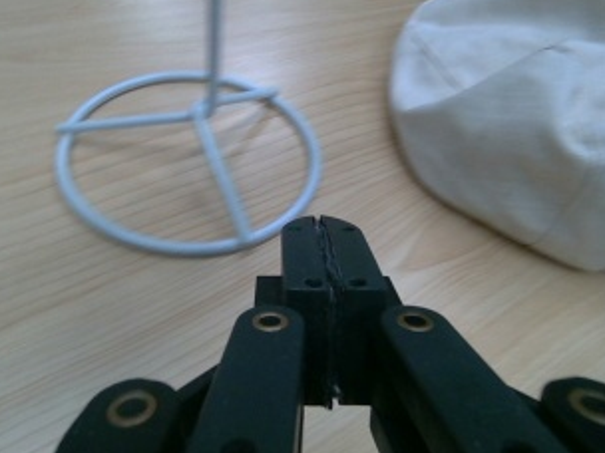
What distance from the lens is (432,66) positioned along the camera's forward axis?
250 mm

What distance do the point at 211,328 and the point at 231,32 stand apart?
0.231m

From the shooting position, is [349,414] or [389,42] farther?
[389,42]

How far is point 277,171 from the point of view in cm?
23.1

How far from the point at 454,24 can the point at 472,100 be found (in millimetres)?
81

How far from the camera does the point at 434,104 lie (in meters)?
0.229

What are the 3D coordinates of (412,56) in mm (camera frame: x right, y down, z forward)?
(66, -102, 264)

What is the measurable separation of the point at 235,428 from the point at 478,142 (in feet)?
0.648

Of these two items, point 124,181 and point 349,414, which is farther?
point 124,181

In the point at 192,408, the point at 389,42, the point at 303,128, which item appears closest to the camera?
the point at 192,408

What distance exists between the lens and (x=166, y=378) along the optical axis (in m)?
0.156

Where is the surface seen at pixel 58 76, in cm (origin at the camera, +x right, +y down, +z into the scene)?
(-14.6, -9.0, 24.9)

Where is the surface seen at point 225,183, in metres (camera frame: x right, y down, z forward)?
(-0.035, -0.020, 0.196)

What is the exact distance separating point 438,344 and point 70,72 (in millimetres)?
271

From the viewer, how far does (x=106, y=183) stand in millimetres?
205

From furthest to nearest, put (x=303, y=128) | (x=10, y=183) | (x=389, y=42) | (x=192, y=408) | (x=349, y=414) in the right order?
(x=389, y=42), (x=303, y=128), (x=10, y=183), (x=349, y=414), (x=192, y=408)

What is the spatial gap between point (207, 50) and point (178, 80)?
0.037m

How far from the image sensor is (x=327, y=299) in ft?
0.262

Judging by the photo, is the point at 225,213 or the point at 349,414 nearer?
the point at 349,414

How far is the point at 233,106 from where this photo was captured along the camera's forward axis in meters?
0.258

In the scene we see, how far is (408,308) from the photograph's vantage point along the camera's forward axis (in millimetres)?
78

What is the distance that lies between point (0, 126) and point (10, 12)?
0.121m

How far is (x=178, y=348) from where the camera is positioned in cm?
16.3
